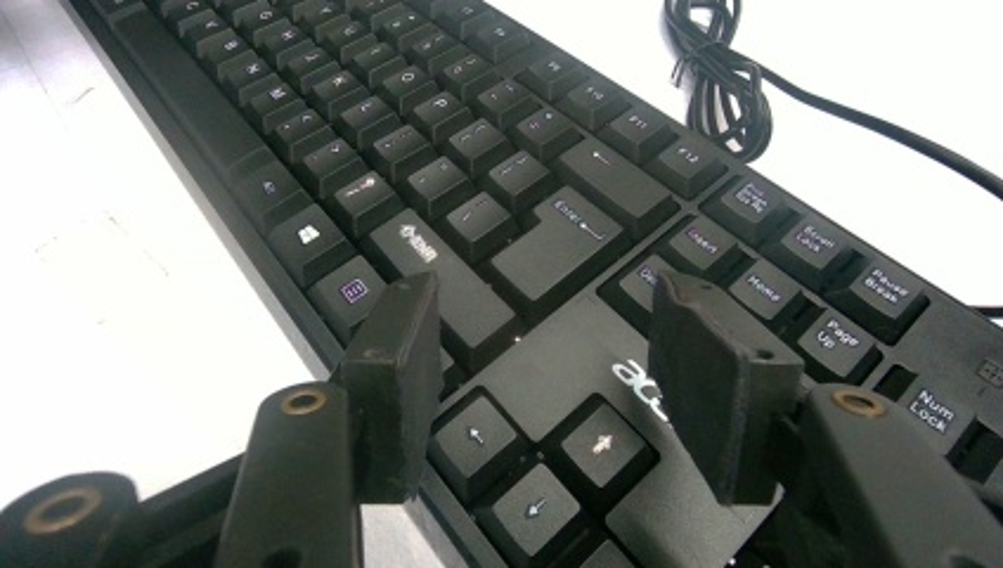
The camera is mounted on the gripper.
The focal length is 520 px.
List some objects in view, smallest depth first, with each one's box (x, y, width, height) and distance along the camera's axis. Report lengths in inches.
- black computer keyboard: [71, 0, 932, 566], 6.1 in
- black coiled cable: [665, 0, 338, 199], 7.3 in

